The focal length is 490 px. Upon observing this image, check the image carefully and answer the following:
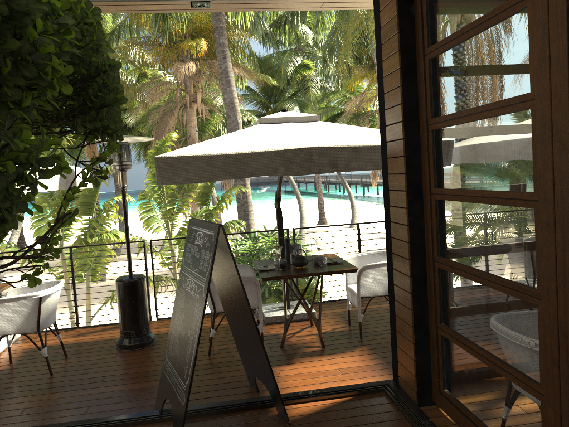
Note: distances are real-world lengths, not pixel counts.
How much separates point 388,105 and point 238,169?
1203 millimetres

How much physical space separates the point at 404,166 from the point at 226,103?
30.2 ft

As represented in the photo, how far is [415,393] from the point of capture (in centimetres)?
347

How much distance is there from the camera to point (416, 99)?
3310 mm

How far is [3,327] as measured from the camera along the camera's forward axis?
4.40 meters

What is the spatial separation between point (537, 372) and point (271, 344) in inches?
117

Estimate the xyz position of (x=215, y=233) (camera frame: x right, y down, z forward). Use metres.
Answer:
(-0.43, 0.12, 3.10)

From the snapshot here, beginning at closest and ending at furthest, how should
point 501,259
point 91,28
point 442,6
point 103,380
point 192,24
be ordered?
point 91,28 → point 501,259 → point 442,6 → point 103,380 → point 192,24

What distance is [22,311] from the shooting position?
4394 mm

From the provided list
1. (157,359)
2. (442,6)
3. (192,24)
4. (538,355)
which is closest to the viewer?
(538,355)

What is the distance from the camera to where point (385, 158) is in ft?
12.0

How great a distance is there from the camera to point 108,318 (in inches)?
536

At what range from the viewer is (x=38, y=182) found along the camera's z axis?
2.64 feet

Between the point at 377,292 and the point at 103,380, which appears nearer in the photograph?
the point at 103,380

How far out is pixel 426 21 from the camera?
10.3ft

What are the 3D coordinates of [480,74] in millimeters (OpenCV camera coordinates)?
(1036, -734, 2595)

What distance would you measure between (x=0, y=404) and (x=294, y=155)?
3059mm

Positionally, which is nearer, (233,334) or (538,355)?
(538,355)

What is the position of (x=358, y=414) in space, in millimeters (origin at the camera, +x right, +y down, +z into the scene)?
(510, 1382, 3427)

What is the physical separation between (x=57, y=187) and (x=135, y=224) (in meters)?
47.1

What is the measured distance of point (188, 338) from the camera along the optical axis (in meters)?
3.24

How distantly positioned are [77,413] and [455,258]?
9.63 ft

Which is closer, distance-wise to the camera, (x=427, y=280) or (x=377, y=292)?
(x=427, y=280)
